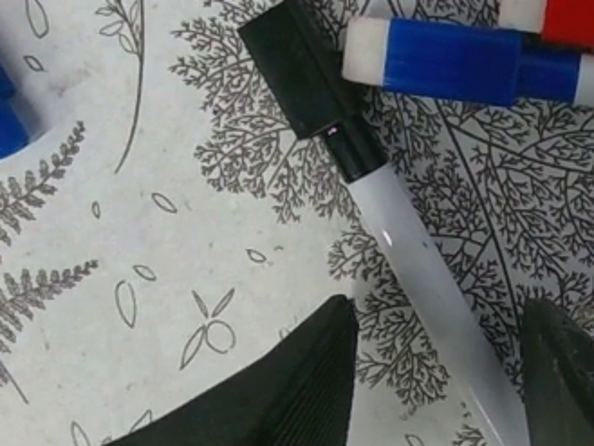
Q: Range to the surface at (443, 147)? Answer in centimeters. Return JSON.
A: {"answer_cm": 14.5}
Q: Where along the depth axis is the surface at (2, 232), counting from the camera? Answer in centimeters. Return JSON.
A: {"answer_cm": 17.6}
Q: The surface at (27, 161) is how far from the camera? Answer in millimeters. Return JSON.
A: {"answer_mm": 171}
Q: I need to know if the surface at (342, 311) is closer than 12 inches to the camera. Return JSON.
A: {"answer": true}
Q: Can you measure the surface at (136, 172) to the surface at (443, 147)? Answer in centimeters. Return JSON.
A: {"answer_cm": 6.2}
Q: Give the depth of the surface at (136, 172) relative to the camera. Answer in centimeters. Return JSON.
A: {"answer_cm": 16.4}
